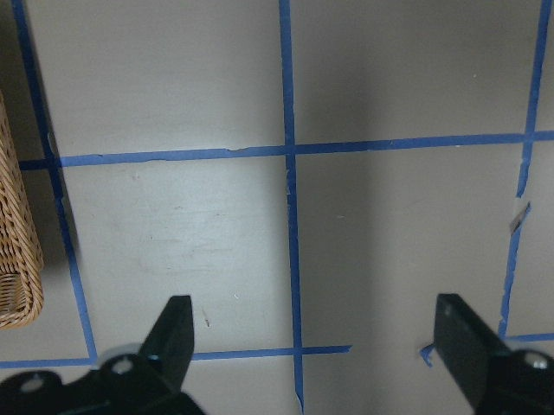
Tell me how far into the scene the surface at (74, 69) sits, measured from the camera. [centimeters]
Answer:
Roughly 37.2 centimetres.
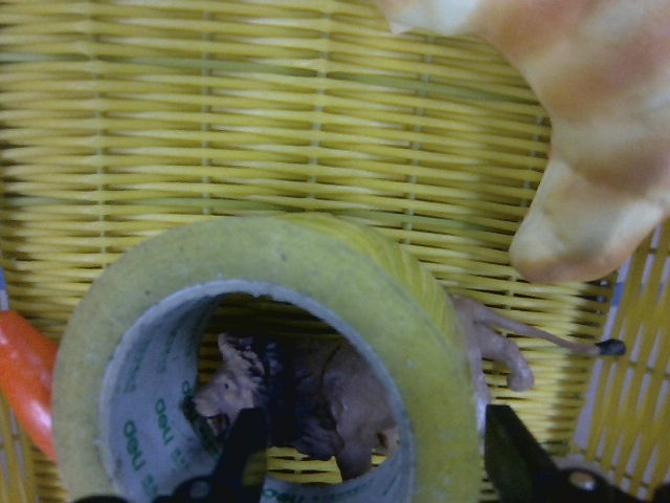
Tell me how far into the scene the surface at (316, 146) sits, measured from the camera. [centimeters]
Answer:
Roughly 15.4 centimetres.
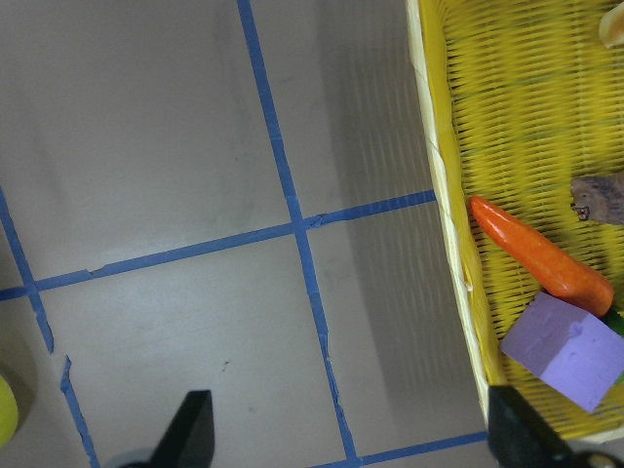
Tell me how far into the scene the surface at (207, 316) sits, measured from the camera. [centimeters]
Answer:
Roughly 40.3 centimetres.
